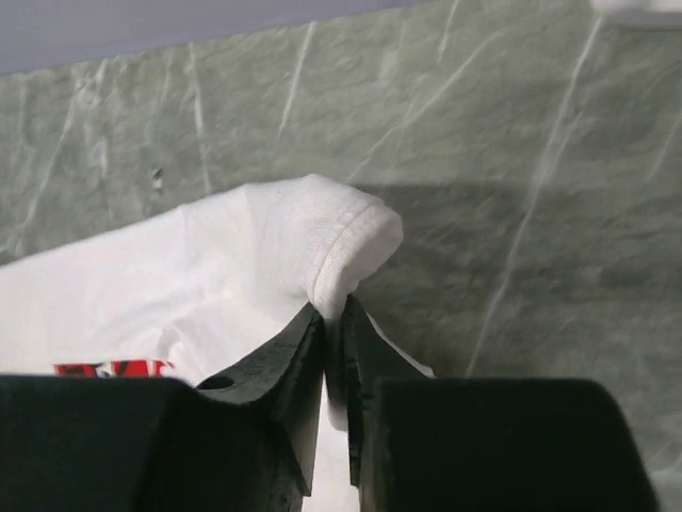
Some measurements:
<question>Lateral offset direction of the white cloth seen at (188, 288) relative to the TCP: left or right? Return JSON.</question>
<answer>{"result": "left"}</answer>
